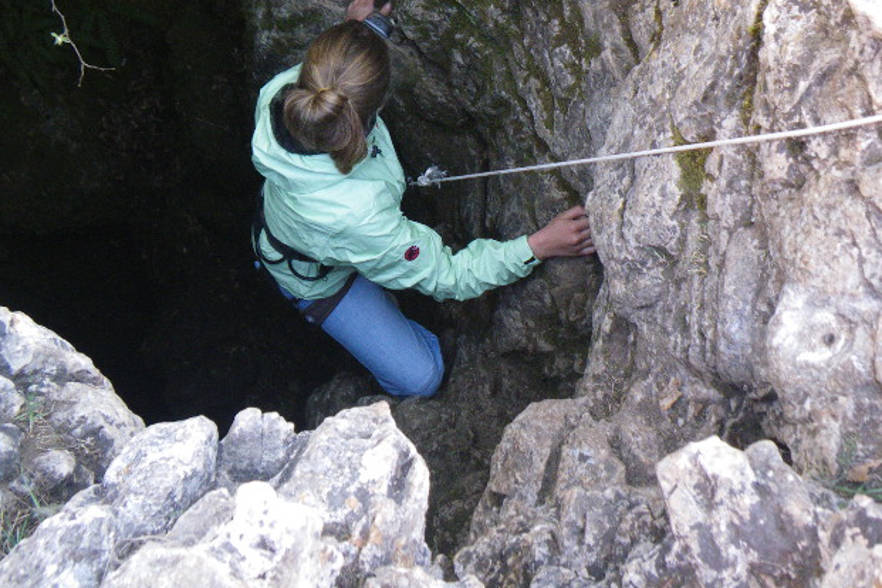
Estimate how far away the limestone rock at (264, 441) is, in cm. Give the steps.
Edges: (220, 442), (299, 442)
Actual size ~ 14.8 cm
Apparent size = 299 - 220 = 79 px
Focal length ~ 920 px
Distance from the camera = focal length * actual size / apparent size = 920 * 14.8 / 79 = 172.4 cm
